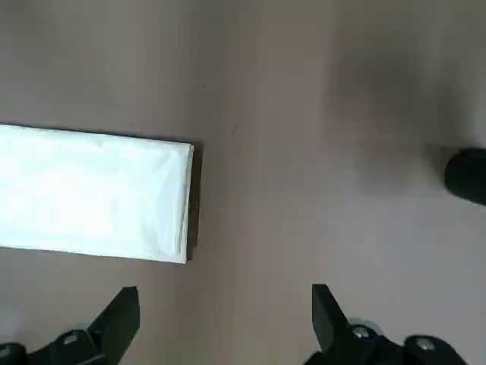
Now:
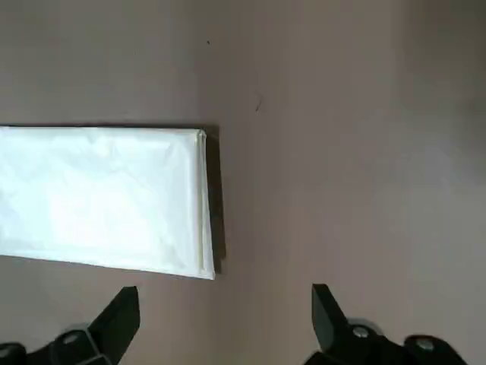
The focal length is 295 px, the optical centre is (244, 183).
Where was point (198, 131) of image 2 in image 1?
[189, 145]
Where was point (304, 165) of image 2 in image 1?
[262, 176]
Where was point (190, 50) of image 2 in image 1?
[189, 89]
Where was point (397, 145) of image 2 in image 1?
[322, 167]
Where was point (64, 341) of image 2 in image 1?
on the gripper
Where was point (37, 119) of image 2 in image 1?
[48, 124]
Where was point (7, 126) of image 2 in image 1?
[16, 127]
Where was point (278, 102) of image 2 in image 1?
[248, 131]
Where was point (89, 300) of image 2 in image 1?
[62, 289]
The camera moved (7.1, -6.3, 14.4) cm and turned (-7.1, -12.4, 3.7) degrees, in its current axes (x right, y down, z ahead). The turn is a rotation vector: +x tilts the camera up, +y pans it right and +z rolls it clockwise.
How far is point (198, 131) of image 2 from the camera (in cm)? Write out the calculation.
Same point in image 1: (189, 145)
Lens distortion: small
Corrected for the turn = (189, 145) rotated by (7.1, 12.4, -3.7) degrees = (249, 110)
Disparity in x = 249 - 198 = 51 px
Pixels from centre = 249 - 244 = 5 px
Depth = (focal length × move right - pixels from centre × move ahead) / disparity = (295 × 7.1 - 5 × 14.4) / 51 = (2094.5 - 72) / 51 = 2022.5 / 51 = 39.7 cm
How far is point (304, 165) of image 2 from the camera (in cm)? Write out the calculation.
Same point in image 1: (262, 176)
Lens distortion: small
Corrected for the turn = (262, 176) rotated by (7.1, 12.4, -3.7) degrees = (327, 135)
Disparity in y = 135 - 165 = -30 px
Pixels from centre = 135 - 183 = -48 px
Depth = (focal length × move down - pixels from centre × move ahead) / disparity = (295 × (-6.3) - (-48) × 14.4) / (-30) = (-1858.5 - (-691.2)) / (-30) = -1167.3 / (-30) = 38.9 cm
